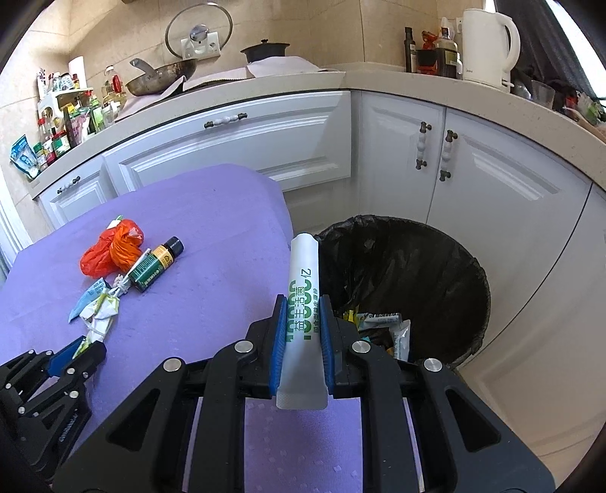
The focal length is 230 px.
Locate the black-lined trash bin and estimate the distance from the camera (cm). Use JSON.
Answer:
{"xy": [417, 258], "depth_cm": 36.1}

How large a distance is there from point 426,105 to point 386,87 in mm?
132

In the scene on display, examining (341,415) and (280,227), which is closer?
(341,415)

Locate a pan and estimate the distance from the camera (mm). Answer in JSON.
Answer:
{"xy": [159, 78], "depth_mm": 543}

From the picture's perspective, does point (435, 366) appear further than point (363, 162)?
No

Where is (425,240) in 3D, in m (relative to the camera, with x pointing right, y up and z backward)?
(0.199, 0.007, -0.348)

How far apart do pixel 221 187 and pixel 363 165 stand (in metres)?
0.562

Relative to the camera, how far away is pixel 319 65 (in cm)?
93.8

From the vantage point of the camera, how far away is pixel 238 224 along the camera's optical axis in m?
0.258

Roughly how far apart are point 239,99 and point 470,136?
58.2 cm

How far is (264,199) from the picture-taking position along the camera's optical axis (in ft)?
0.993

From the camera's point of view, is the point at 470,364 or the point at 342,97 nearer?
the point at 470,364

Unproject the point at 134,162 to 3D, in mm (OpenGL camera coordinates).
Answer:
(-483, 233, -506)

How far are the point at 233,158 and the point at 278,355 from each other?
643 millimetres

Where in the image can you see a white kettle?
(489, 46)

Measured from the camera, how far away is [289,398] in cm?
9.0

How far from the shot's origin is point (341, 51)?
73.3 cm

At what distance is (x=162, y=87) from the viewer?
590 mm

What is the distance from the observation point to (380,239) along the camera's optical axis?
38.3cm

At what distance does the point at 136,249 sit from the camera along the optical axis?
0.686 feet
